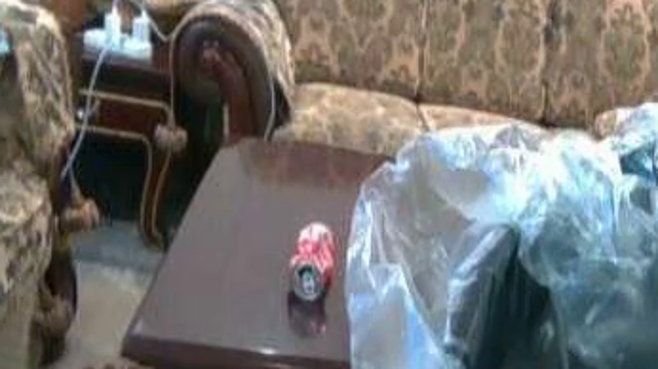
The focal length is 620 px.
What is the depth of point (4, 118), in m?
1.35
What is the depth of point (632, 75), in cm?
261.1
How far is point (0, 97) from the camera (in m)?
1.35
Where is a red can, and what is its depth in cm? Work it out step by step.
Location: (312, 267)
Opposite edges: (311, 223), (311, 301)
Span in pixels = 301 − 223 = 78 px
Actual span ≈ 13.3 cm
Distance from the camera = focal length × actual span / span in pixels = 620 × 13.3 / 78 = 105.7 cm
